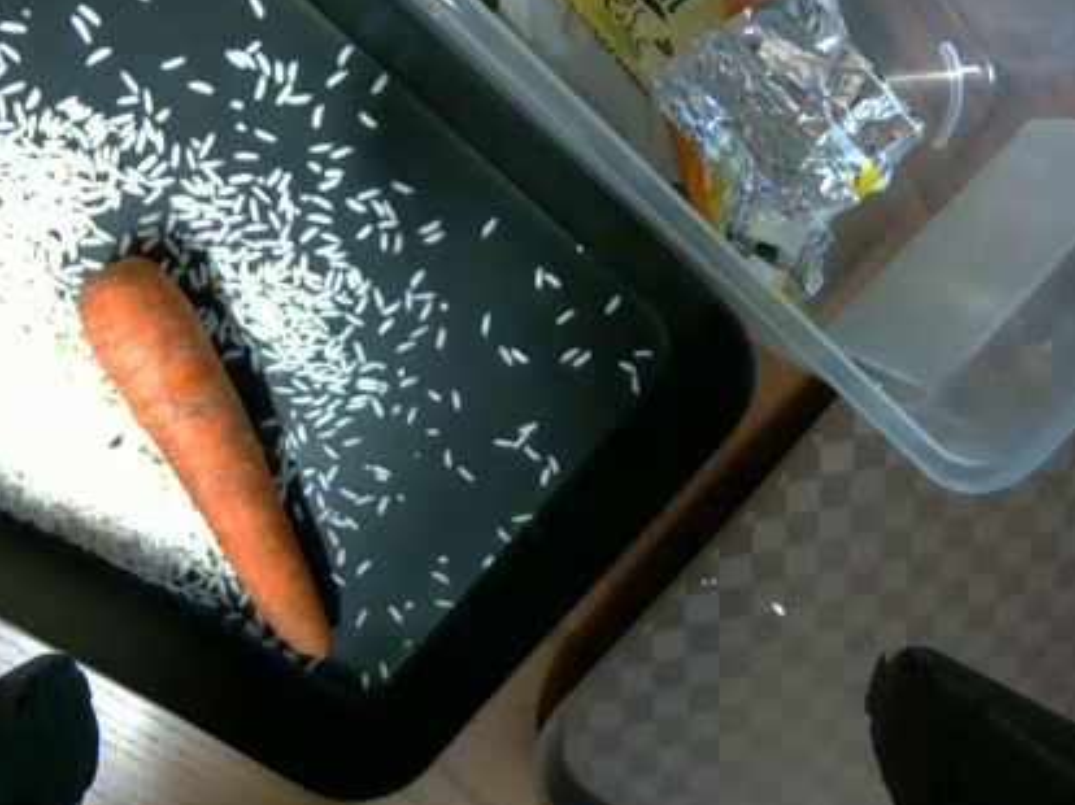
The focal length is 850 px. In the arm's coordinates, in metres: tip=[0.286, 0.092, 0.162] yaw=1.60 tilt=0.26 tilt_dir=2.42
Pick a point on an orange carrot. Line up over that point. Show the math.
Orange carrot: pixel (144, 331)
Going straight down, the gripper lands at: (373, 362)
Gap right in the picture ~ -0.061 m
Gap up in the picture ~ 0.016 m
Picture right, in the arm's axes = (cos(yaw), sin(yaw)) = (cos(1.60), sin(1.60)) = (-0.029, 1.000)
Picture up, in the arm's axes = (-sin(yaw), cos(yaw)) = (-1.000, -0.029)
Move = gap right * picture right + gap up * picture up = -0.061 * (-0.029, 1.000) + 0.016 * (-1.000, -0.029) = (-0.014, -0.061) m
Goal = tip + move = (0.286, 0.092) + (-0.014, -0.061) = (0.272, 0.031) m
Distance to move = sqrt((-0.014)**2 + (-0.061)**2) = 0.063 m
Lined up before the move (within 0.02 m)? 0.063 >= 0.02, so no
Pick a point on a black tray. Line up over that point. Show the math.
Black tray: pixel (351, 738)
Going straight down, the gripper lands at: (373, 362)
Gap right in the picture ~ -0.011 m
Gap up in the picture ~ -0.128 m
Picture right, in the arm's axes = (cos(yaw), sin(yaw)) = (cos(1.60), sin(1.60)) = (-0.029, 1.000)
Picture up, in the arm's axes = (-sin(yaw), cos(yaw)) = (-1.000, -0.029)
Move = gap right * picture right + gap up * picture up = -0.011 * (-0.029, 1.000) + (-0.128) * (-1.000, -0.029) = (0.128, -0.007) m
Goal = tip + move = (0.286, 0.092) + (0.128, -0.007) = (0.414, 0.085) m
Distance to move = sqrt(0.128**2 + (-0.007)**2) = 0.128 m
Lined up before the move (within 0.02 m)? 0.128 >= 0.02, so no
